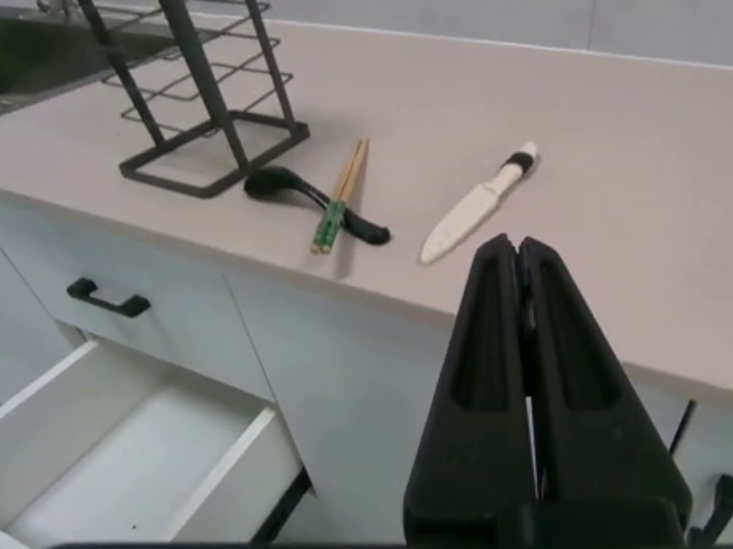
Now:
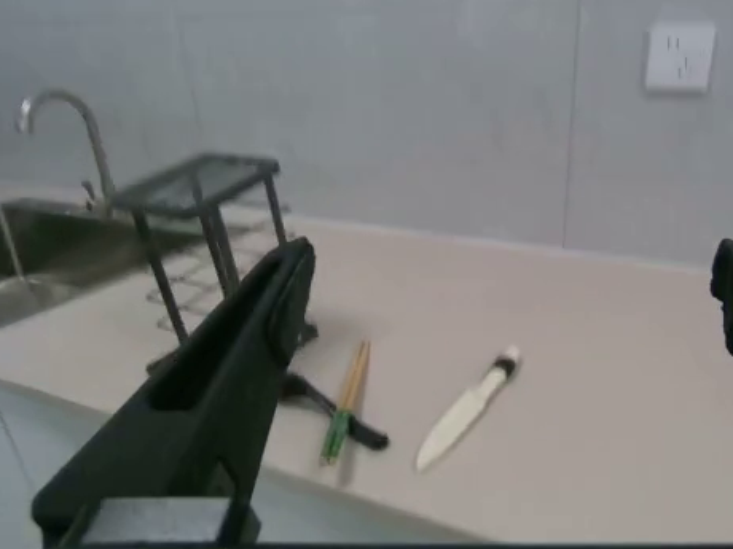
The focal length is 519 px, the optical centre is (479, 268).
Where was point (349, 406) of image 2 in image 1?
[345, 199]
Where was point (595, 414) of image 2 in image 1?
[622, 211]
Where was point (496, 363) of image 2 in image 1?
[510, 160]
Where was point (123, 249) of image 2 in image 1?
[92, 61]
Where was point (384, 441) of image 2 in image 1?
[385, 235]
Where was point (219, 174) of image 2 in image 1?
out of view
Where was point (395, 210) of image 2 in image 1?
[394, 8]
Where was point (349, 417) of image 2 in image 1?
[345, 210]
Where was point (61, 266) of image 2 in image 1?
[31, 85]
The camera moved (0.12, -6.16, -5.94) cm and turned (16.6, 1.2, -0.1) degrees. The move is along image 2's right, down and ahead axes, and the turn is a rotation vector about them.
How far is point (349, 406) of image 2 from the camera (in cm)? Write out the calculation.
In image 1: (345, 199)
Lens distortion: small
Corrected for the turn = (345, 199) rotated by (-16.6, -1.2, 0.1) degrees = (333, 350)
Parallax in y = 350 - 406 = -56 px
Pixels from centre = 350 - 268 = 82 px
Depth = (focal length * move down - pixels from centre * move ahead) / parallax = (519 * (-6.16) - 82 * (-5.94)) / (-56) = (-3197.04 - (-487.08)) / (-56) = -2709.96 / (-56) = 48.4 cm
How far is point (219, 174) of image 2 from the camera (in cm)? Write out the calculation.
In image 1: out of view, so can't triangulate
Estimated depth ≈ 53.4 cm
